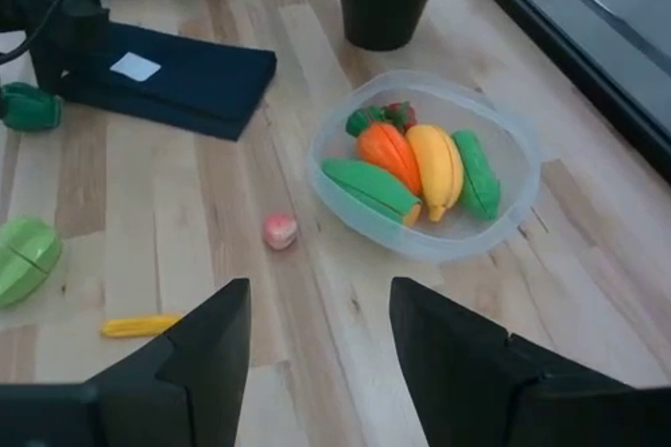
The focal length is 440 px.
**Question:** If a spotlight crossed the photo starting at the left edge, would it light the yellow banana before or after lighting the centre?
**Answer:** After.

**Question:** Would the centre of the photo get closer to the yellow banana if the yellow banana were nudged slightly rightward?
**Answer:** No.

